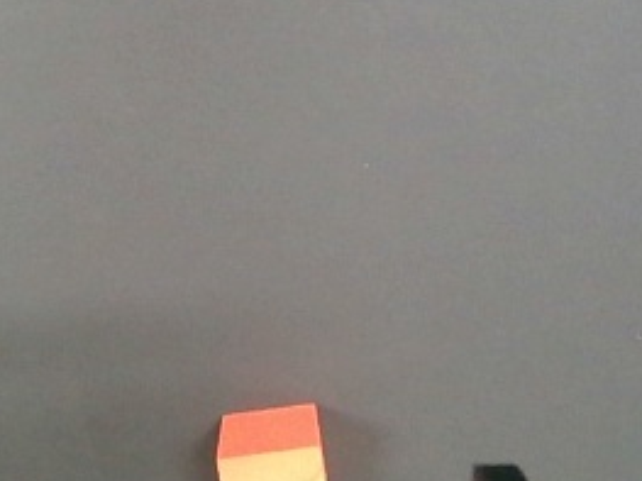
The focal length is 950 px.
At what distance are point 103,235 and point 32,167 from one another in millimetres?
61

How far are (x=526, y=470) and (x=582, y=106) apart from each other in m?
0.238

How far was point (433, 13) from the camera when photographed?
1.845ft

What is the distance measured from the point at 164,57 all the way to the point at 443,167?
0.598 feet

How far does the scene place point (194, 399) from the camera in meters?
0.616

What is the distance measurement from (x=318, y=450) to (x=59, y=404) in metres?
0.175

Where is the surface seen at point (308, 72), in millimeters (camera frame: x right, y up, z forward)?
(-8, 102, 567)

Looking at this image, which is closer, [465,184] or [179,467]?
[465,184]

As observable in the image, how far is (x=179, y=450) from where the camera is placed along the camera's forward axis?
0.624 meters

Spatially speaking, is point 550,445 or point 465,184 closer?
point 465,184

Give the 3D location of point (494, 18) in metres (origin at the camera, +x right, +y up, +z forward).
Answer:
(0.102, 0.133, 0.565)

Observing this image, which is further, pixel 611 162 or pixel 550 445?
pixel 550 445

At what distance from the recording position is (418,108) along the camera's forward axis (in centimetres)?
57.6

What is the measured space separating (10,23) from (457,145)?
28.2 centimetres

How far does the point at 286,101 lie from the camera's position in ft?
1.873

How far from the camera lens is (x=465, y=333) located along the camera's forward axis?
0.613 metres

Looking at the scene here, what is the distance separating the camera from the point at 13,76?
55.9 cm

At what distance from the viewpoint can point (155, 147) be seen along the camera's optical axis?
574 mm

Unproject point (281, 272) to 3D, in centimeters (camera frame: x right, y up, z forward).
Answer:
(-2.6, -1.9, 59.7)

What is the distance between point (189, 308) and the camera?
60.1cm

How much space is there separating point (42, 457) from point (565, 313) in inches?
13.77
